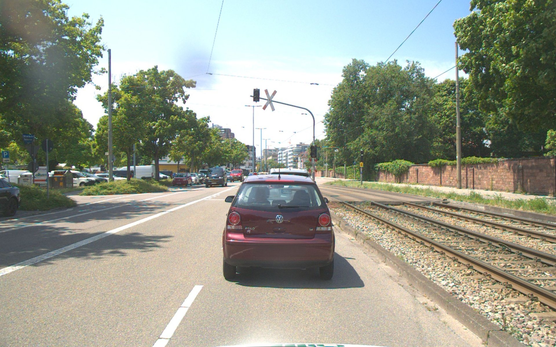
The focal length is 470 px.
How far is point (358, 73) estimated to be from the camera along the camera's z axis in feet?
236

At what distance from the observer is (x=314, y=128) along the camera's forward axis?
96.5ft

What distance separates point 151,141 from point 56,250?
41401 millimetres

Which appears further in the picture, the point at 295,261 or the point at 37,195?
the point at 37,195

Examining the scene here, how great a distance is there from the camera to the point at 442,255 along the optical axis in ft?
29.0

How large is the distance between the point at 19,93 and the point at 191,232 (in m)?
13.1

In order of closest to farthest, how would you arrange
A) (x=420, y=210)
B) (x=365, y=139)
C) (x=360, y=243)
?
(x=360, y=243) → (x=420, y=210) → (x=365, y=139)

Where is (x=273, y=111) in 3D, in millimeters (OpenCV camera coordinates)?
(-568, -3514, 29028)

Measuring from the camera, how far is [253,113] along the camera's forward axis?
6444 centimetres

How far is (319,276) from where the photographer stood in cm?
666

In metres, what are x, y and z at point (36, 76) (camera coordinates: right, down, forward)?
(-9.81, -3.58, 18.68)

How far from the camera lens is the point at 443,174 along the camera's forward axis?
134 feet

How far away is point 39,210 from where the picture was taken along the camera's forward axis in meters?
20.0

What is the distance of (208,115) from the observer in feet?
234

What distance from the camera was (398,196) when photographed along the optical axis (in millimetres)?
27321

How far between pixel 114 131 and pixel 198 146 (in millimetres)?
31167

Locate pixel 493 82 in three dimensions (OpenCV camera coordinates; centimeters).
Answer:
(1193, -476, 2641)

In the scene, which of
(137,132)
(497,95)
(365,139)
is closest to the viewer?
(497,95)

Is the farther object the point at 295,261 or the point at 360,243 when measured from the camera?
the point at 360,243

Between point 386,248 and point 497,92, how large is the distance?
20.6 meters

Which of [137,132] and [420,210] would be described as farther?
[137,132]

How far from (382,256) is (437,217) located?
7918 millimetres

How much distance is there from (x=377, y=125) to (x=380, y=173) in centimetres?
739
